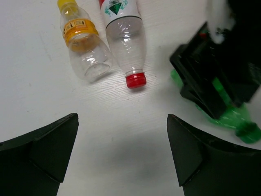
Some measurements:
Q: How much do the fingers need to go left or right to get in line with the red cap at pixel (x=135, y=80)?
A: Just about 1.8 cm to the right.
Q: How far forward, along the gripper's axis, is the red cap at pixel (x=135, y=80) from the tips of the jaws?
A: Looks like 10.1 cm.
